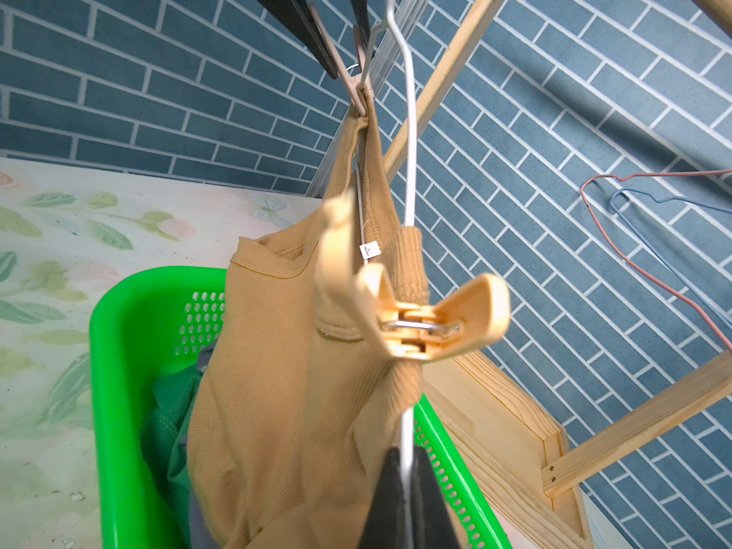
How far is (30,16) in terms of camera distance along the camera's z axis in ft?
1.277

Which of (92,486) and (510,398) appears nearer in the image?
(92,486)

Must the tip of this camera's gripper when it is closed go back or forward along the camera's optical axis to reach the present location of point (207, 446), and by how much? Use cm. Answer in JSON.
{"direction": "forward", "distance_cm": 11.9}

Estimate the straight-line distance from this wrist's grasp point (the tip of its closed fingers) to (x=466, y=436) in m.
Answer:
0.380

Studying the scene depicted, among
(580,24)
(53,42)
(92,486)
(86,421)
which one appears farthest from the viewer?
(580,24)

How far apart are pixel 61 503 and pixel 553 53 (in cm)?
80.5

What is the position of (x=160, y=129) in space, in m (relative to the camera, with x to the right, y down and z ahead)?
(-0.326, -0.216, 0.545)

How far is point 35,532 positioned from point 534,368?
0.684 metres

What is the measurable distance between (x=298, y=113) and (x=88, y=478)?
0.634 m

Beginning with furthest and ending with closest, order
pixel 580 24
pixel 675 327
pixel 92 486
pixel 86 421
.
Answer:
pixel 580 24
pixel 675 327
pixel 86 421
pixel 92 486

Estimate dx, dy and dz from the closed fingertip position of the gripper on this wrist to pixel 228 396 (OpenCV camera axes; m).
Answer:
(-0.098, 0.020, 0.114)

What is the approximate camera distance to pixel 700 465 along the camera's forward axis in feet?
1.489

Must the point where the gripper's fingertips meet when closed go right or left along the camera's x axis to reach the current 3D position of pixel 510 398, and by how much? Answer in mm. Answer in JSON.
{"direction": "right", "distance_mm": 284}

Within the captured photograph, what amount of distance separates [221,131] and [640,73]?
72.4 cm

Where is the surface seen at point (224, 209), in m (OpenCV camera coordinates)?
(-0.239, -0.103, 0.565)

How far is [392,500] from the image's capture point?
0.070 m

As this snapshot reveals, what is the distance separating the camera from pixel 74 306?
32.3 centimetres

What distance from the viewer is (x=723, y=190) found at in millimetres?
419

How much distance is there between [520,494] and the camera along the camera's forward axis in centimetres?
39.0

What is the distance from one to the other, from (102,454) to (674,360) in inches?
28.88

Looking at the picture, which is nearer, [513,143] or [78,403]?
[78,403]

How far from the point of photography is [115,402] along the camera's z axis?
197mm

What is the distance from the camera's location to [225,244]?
504 millimetres

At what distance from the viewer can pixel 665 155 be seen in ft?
1.488

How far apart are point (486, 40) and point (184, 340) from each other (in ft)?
2.279

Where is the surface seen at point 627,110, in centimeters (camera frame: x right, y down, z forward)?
(43.8, -25.6, 47.7)

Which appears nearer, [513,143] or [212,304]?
[212,304]
